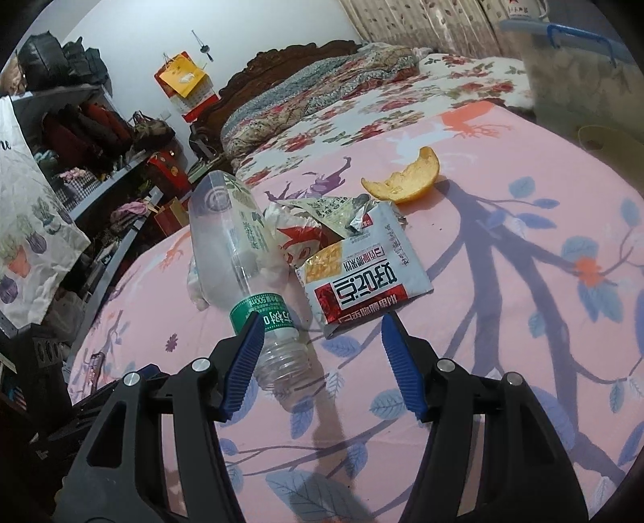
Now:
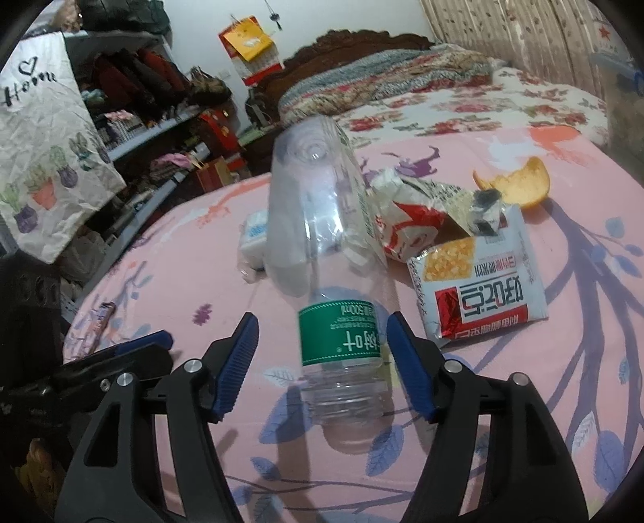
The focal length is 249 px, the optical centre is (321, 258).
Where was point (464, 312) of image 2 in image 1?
[340, 301]
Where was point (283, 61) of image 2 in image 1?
[218, 92]
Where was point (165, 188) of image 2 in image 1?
[128, 238]
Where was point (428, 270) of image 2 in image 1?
[308, 275]
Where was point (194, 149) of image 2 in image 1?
[148, 194]
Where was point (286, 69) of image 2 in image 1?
[223, 99]
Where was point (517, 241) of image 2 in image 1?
[384, 233]
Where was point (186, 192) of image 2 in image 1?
[149, 238]
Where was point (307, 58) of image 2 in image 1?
[241, 84]
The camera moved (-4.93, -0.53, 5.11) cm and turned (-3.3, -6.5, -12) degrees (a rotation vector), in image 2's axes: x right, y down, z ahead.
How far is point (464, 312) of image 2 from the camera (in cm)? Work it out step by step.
In image 1: (340, 301)
Lens distortion: too large to triangulate
Depth by eye ≈ 11.4 cm
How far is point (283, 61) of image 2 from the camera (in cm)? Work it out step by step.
In image 1: (218, 92)
Lens distortion: too large to triangulate
Depth by eye ≈ 167.4 cm
